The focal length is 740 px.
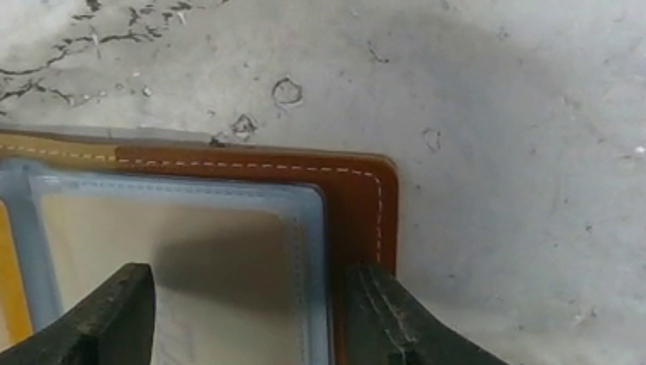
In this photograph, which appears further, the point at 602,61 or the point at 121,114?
the point at 121,114

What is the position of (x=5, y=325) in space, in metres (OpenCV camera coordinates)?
(-0.075, 0.034, 0.171)

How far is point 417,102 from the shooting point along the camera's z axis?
13.6cm

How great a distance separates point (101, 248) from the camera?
15.7cm

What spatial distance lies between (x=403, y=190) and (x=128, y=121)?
0.058 m

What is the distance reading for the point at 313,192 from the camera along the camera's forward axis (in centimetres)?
14.4

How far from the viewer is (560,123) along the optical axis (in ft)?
0.432

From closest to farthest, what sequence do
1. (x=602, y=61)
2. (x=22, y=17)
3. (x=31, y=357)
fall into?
(x=31, y=357), (x=602, y=61), (x=22, y=17)

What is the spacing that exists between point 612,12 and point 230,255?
84 mm

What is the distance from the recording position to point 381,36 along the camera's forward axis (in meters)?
0.132

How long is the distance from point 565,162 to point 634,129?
0.013 meters

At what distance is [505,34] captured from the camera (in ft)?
0.418

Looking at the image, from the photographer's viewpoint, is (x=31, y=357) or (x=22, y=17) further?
(x=22, y=17)

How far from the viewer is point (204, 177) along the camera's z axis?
0.490 ft

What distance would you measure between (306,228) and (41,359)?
0.213 ft

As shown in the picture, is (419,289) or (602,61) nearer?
(602,61)

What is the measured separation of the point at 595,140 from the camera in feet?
0.431

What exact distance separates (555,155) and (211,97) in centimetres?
6.5

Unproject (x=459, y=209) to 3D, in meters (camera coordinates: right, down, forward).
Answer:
(0.026, 0.005, 0.143)

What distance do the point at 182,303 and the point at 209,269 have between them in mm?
12

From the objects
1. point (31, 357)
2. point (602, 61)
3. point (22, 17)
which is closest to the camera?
point (31, 357)

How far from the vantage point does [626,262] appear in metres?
0.140

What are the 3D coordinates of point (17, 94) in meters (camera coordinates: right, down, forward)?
(-0.066, -0.019, 0.155)
